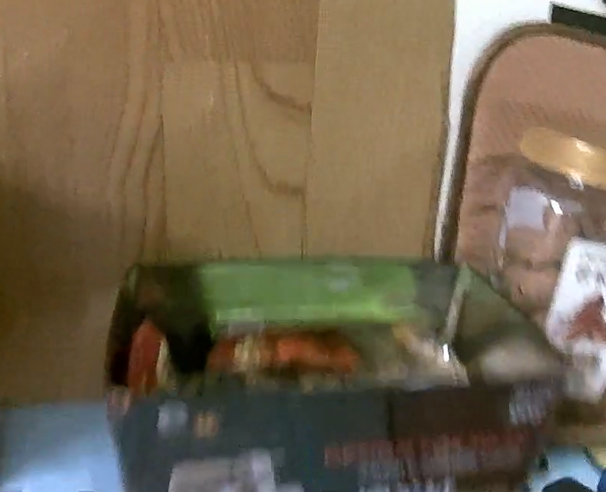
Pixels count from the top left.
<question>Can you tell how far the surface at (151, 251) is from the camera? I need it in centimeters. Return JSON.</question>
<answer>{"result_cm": 34.3}</answer>
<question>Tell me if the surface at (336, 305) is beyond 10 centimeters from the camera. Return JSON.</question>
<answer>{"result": true}</answer>
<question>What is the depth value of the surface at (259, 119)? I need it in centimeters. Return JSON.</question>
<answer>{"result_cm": 32.8}</answer>
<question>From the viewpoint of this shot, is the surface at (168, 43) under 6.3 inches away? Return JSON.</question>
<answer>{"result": false}</answer>
